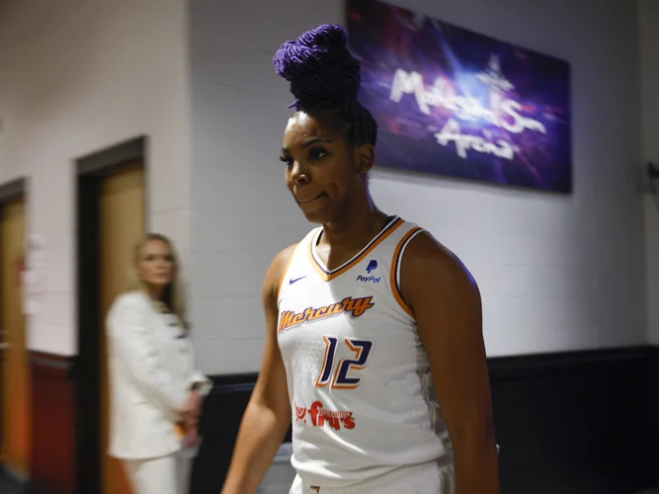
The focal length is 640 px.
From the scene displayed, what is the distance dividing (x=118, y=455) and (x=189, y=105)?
4.28 ft

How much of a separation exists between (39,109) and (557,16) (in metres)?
3.12

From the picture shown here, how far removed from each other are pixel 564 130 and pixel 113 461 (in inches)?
121

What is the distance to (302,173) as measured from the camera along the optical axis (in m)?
1.17

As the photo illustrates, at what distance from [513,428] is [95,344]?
222 cm

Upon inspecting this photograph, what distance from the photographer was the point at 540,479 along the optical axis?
3495mm

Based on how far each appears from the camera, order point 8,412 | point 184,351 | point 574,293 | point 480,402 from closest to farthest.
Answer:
point 480,402 → point 184,351 → point 574,293 → point 8,412

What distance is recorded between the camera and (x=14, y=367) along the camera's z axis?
456 centimetres

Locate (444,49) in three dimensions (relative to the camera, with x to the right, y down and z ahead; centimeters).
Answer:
(57, -98, 322)

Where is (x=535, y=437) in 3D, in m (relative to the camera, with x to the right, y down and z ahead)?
(1.11, 1.02, 3.47)

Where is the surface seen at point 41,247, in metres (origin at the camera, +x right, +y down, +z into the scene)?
(-1.70, 0.00, 3.81)

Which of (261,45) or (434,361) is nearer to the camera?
(434,361)

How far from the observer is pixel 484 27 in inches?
135

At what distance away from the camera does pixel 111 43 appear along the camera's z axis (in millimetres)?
3011

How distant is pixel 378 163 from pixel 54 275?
6.48 feet

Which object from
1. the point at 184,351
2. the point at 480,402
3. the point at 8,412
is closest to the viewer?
the point at 480,402

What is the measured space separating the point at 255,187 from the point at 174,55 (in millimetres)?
591

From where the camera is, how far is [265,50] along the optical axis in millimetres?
2617

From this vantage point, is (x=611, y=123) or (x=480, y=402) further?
(x=611, y=123)

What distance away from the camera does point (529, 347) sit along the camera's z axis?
348 centimetres

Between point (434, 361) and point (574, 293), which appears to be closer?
point (434, 361)

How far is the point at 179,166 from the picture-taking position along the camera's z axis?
8.02 feet

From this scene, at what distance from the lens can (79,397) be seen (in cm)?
332
